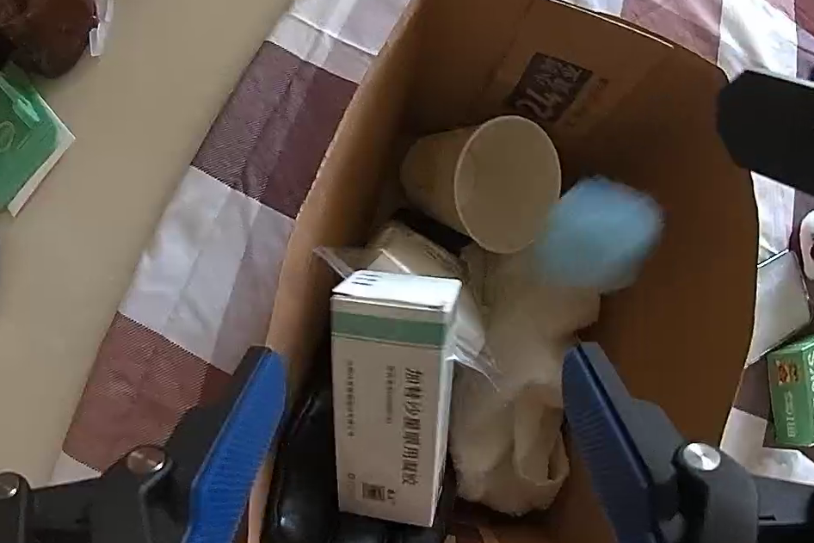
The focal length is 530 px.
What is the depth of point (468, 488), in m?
0.232
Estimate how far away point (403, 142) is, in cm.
32.8
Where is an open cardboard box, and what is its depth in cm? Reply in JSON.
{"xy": [680, 190], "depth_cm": 24.2}
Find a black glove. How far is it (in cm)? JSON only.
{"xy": [344, 535], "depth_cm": 16.4}
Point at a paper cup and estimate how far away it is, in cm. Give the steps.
Location: (489, 181)
Edges: (451, 229), (517, 116)
Apparent size = sqrt((517 - 451)**2 + (229 - 116)**2) = 131 px
True size ~ 6.6 cm
Distance from the camera = focal length * true size / apparent size = 530 * 6.6 / 131 = 26.7 cm
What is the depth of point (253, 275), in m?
0.317
